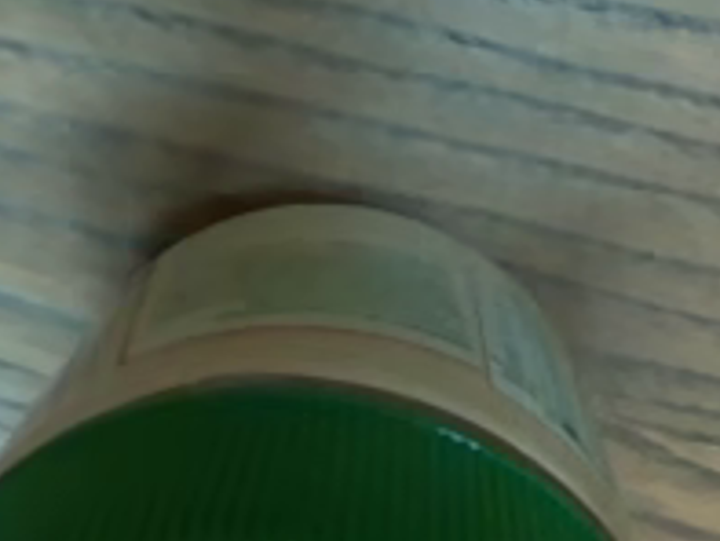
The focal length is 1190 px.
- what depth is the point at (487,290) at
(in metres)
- It's about 0.153 metres away.
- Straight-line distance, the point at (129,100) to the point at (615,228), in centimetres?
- Roughly 7.0 centimetres in a straight line.
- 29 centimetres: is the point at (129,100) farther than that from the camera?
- No
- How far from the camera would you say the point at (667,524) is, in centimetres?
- 18.2 centimetres from the camera.
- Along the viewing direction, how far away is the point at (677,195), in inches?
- Estimated at 6.6 inches.
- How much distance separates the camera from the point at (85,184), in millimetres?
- Around 161 millimetres.
